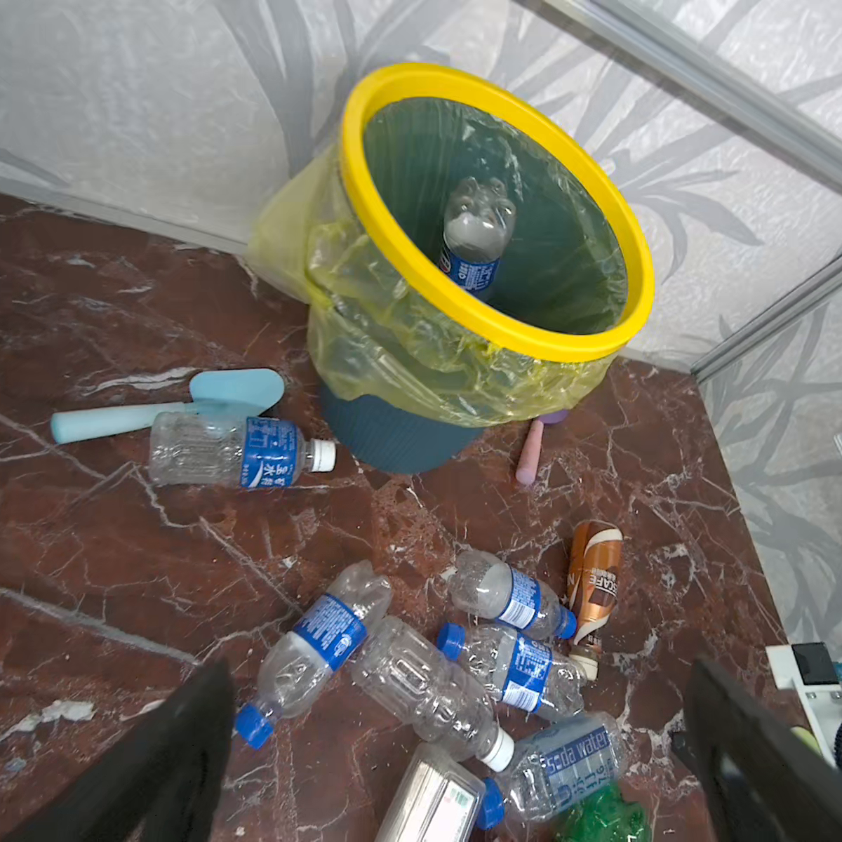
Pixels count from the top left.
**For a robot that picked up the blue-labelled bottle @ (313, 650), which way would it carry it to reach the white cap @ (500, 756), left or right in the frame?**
right

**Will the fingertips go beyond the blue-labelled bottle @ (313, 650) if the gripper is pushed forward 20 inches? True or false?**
true

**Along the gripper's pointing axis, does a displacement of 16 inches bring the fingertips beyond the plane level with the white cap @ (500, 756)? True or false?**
true

